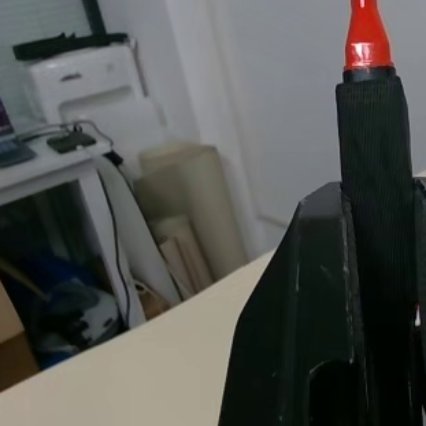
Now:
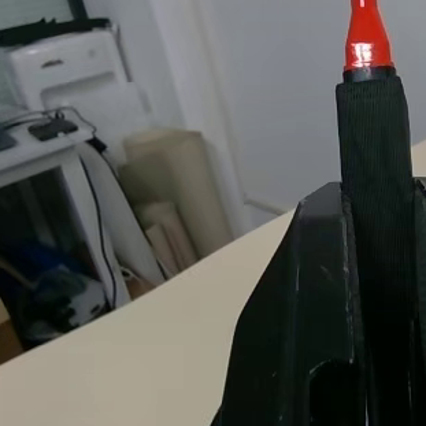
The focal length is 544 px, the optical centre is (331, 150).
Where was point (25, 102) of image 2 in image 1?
[43, 115]
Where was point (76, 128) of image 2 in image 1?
[94, 141]
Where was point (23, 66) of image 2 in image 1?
[43, 79]
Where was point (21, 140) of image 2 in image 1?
[40, 152]
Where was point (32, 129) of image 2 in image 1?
[51, 142]
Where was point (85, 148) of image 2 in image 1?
[103, 162]
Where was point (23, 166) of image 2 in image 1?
[41, 178]
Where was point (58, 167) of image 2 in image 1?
[75, 180]
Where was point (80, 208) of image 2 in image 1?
[96, 221]
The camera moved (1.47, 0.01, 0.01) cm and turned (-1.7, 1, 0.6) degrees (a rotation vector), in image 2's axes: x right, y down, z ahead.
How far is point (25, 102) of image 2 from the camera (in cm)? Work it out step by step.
Same point in image 1: (43, 115)
Lens distortion: too large to triangulate
Depth ≈ 135.7 cm
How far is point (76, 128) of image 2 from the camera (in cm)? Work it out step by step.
Same point in image 1: (94, 141)
Lens distortion: small
Corrected for the turn = (94, 141) rotated by (1.7, -1, -0.6) degrees = (82, 127)
Parallax in x = 82 - 76 = 6 px, too small to triangulate
Depth ≈ 109.0 cm
